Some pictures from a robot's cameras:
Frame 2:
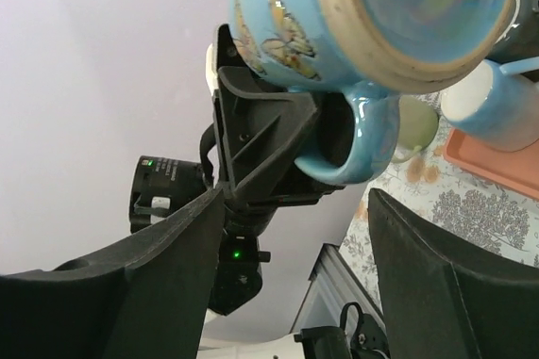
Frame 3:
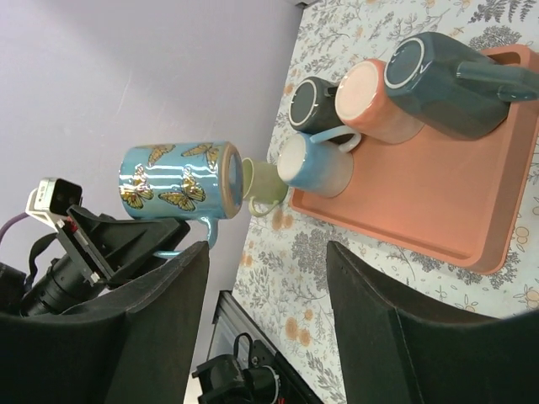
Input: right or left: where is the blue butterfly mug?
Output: left
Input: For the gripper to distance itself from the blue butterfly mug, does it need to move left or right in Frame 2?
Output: left
